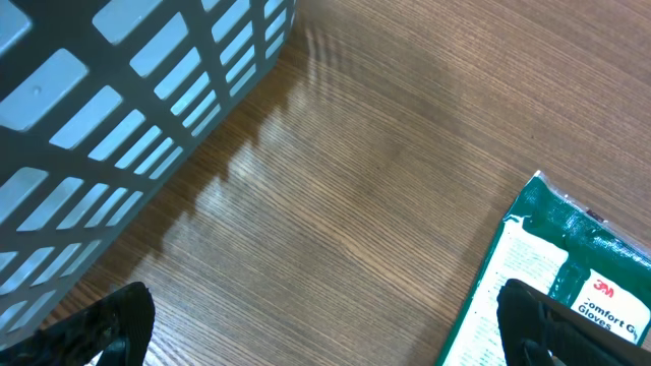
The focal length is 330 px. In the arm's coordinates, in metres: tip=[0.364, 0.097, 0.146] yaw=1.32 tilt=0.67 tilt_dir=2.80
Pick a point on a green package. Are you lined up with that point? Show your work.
Green package: at (559, 249)
Where the gripper would land if it went straight down: (310, 271)
Error right in the picture ≈ 0.195 m
Error up in the picture ≈ 0.017 m
Picture right, in the arm's axes = (cos(yaw), sin(yaw)) = (cos(1.32), sin(1.32)) = (0.248, 0.969)
Picture up, in the arm's axes = (-sin(yaw), cos(yaw)) = (-0.969, 0.248)
Move = error right * picture right + error up * picture up = 0.195 * (0.248, 0.969) + 0.017 * (-0.969, 0.248) = (0.032, 0.193) m
Target = tip + move = (0.364, 0.097) + (0.032, 0.193) = (0.396, 0.290) m
Distance to move = sqrt(0.032^2 + 0.193^2) = 0.196 m
Lined up (within 0.02 m)? 0.196 >= 0.02, so no
